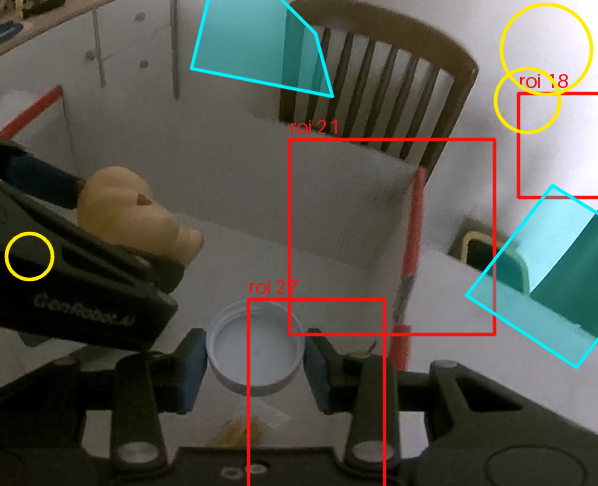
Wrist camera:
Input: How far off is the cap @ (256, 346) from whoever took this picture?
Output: 13.9 centimeters
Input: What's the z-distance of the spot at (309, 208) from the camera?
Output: 28.3 centimeters
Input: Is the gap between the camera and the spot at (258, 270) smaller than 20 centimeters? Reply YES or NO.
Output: NO
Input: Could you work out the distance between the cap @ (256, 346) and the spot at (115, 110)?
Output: 21.7 centimeters
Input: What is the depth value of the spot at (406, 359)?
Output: 15.6 centimeters
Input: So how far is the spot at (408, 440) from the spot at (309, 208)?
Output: 17.4 centimeters
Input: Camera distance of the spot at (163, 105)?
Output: 25.0 centimeters
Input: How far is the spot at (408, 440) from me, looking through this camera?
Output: 23.2 centimeters
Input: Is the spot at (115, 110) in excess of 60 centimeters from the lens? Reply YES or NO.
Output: NO
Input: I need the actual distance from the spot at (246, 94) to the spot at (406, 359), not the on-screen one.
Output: 104.6 centimeters
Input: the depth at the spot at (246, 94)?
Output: 107.3 centimeters
